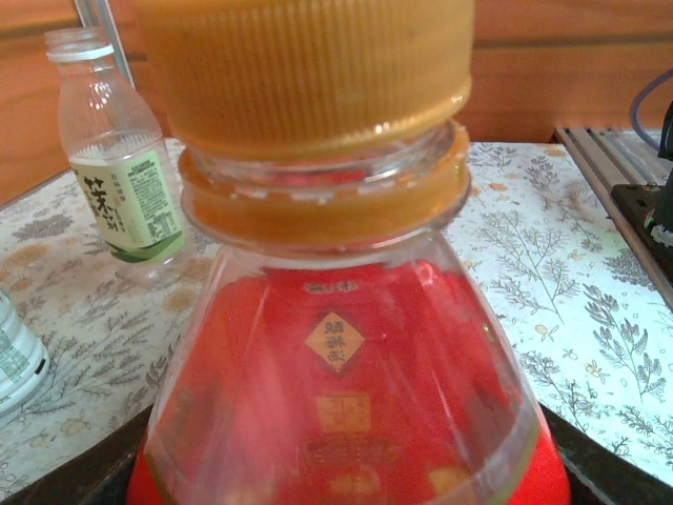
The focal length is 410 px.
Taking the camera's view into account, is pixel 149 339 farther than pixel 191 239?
No

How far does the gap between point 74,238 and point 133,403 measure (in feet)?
0.862

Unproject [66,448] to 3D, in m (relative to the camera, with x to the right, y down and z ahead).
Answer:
(-0.159, 0.116, 0.238)

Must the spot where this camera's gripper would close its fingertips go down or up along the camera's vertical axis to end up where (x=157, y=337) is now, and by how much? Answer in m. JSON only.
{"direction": "down", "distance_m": 0.032}

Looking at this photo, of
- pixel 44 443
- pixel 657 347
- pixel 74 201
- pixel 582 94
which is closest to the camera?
pixel 44 443

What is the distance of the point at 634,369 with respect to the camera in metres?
0.259

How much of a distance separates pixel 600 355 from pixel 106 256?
0.434 meters

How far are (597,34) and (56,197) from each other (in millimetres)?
752

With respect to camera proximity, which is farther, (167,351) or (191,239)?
(191,239)

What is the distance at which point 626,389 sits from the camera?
0.248 m

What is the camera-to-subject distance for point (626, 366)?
262 millimetres

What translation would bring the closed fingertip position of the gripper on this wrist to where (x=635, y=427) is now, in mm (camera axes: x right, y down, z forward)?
(166, 66, 132)

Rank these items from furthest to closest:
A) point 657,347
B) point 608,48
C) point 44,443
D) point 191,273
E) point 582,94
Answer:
point 582,94, point 608,48, point 191,273, point 657,347, point 44,443

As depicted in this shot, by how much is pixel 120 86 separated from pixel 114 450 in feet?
0.990

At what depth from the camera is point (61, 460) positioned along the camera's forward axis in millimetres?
233

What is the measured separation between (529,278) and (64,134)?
0.374 m

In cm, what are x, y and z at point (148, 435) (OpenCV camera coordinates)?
(-3.0, 2.9, 6.5)

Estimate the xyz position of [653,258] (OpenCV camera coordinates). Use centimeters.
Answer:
(27.3, 0.6, 35.0)

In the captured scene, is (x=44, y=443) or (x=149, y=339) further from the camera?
(x=149, y=339)

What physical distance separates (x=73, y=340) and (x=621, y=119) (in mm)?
735

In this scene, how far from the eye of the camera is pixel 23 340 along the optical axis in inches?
10.33

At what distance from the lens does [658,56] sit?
547 mm

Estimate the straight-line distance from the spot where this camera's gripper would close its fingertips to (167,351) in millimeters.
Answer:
240

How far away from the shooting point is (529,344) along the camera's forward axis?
283 millimetres

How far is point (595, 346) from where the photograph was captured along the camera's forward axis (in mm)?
277

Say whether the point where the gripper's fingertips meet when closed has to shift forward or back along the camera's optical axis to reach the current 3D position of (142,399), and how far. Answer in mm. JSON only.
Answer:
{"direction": "forward", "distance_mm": 168}

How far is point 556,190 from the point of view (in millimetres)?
465
